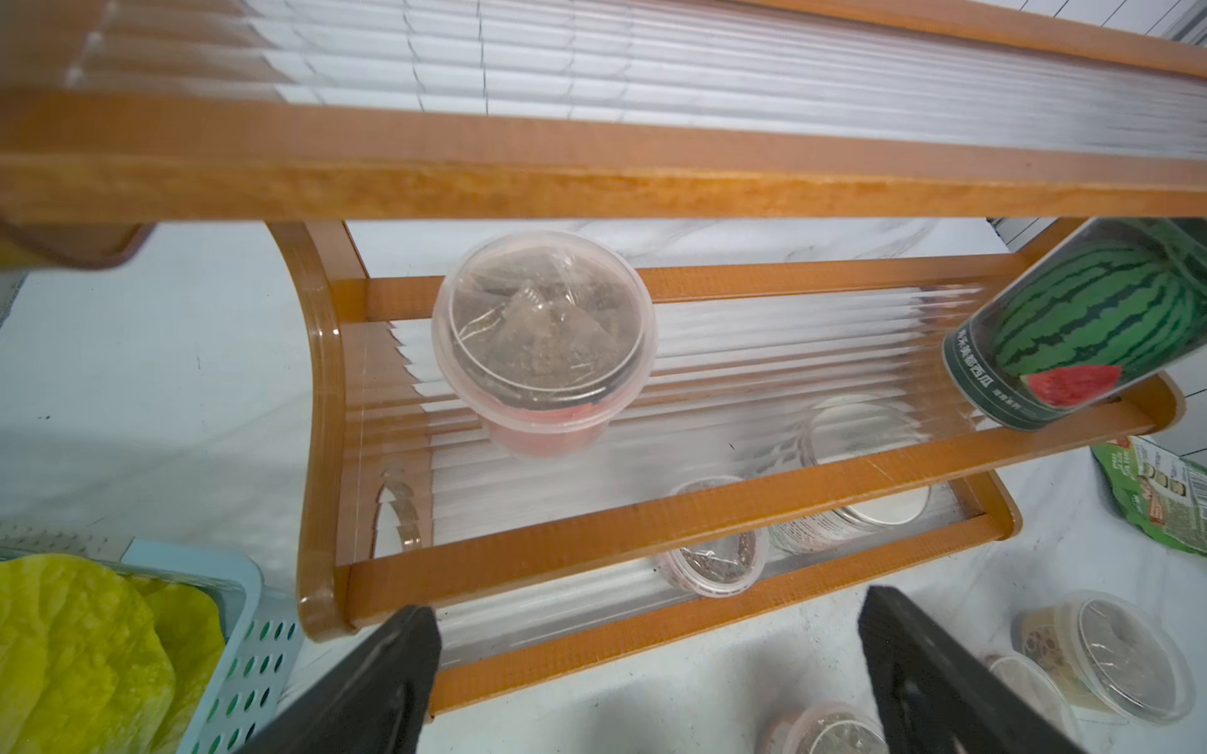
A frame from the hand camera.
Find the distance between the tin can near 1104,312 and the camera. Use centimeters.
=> about 19.4 cm
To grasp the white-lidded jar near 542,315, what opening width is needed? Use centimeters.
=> about 7.8 cm
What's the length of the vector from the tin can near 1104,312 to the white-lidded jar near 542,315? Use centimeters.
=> about 25.4 cm
